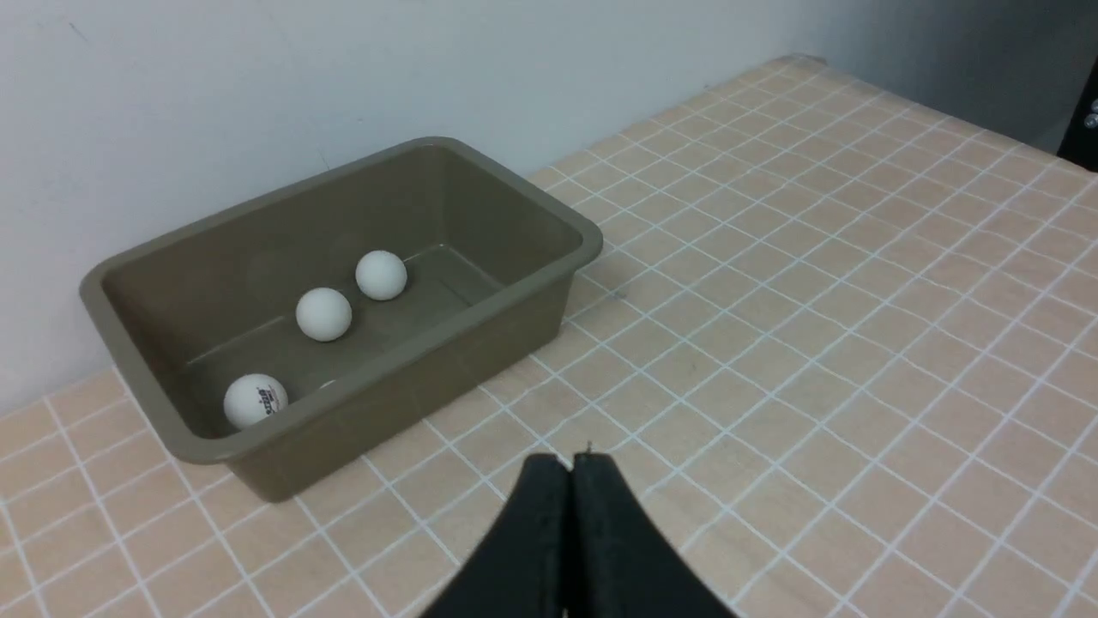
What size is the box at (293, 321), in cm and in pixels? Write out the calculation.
True size ≈ 30.5 cm
Edges: (143, 410), (528, 184)
Size in pixels = √((528 − 143)² + (410 − 184)²) = 446 px
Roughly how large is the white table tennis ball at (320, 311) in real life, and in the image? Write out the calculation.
True size ≈ 4.1 cm
Edges: (304, 294), (342, 333)
Size in pixels = √((342 − 304)² + (333 − 294)²) = 54 px
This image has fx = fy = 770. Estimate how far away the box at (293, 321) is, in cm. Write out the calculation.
Depth = focal length × true size ÷ size in pixels = 770 × 30.5 ÷ 446 = 52.7 cm
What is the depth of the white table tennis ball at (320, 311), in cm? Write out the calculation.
Depth = focal length × true size ÷ size in pixels = 770 × 4.1 ÷ 54 = 58.5 cm
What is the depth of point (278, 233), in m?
0.597
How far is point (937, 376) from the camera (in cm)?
56.6
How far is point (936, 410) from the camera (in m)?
0.538
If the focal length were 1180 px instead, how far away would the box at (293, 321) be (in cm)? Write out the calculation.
Depth = focal length × true size ÷ size in pixels = 1180 × 30.5 ÷ 446 = 80.7 cm
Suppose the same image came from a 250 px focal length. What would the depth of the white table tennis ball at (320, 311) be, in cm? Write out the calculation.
Depth = focal length × true size ÷ size in pixels = 250 × 4.1 ÷ 54 = 19.0 cm
